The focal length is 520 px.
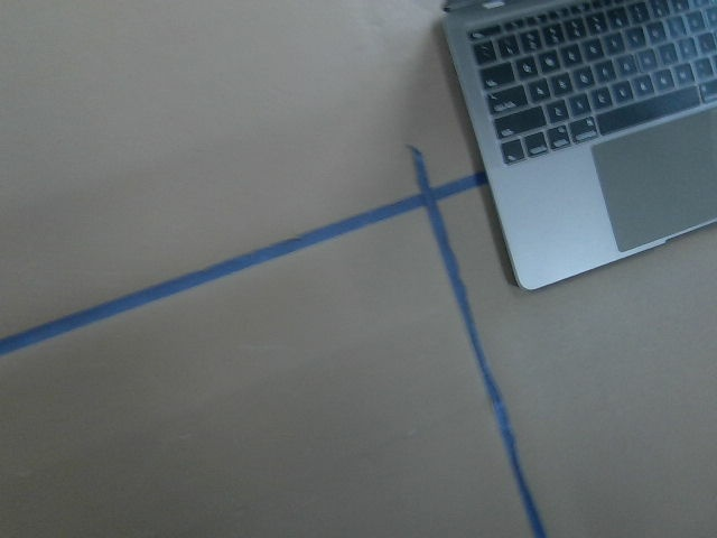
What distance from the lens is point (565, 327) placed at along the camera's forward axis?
39.3 cm

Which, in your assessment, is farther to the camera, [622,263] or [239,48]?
[622,263]

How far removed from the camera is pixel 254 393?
35.7 cm

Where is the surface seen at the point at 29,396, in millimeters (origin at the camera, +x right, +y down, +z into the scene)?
(-212, 80, 334)

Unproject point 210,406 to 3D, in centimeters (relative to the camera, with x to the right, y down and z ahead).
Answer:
(-10.1, 9.1, 35.2)

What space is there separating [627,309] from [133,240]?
14.31 inches

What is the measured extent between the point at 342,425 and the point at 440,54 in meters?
0.276

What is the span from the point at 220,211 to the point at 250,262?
0.040 m

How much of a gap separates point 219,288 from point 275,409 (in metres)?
0.092

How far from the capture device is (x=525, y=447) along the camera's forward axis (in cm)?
38.7

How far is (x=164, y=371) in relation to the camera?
347 mm

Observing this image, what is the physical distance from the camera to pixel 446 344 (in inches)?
14.91

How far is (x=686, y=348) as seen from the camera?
0.409 m

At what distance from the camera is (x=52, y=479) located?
0.336 metres

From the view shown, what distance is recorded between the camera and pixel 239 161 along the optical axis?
355 mm

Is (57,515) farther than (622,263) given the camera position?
No

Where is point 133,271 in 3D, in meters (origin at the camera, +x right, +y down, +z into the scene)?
(-0.149, 0.000, 0.344)

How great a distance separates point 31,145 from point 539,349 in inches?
14.82

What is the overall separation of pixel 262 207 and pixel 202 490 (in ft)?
0.640

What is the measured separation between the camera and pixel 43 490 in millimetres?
334

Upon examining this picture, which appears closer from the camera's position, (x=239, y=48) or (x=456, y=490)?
(x=239, y=48)
